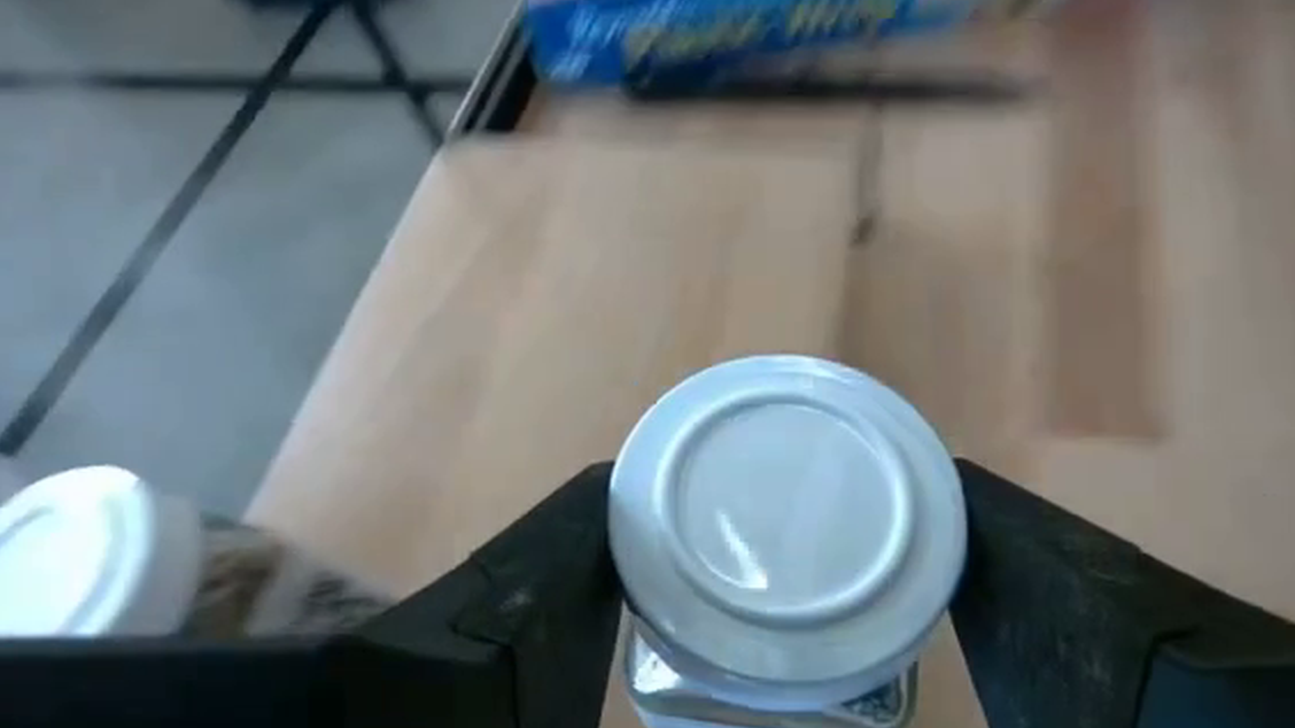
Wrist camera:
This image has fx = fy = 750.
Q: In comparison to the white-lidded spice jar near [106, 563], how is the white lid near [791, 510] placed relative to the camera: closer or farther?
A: closer
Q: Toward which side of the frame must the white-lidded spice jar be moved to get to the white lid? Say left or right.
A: right
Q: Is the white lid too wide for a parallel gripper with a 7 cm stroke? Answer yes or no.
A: No.
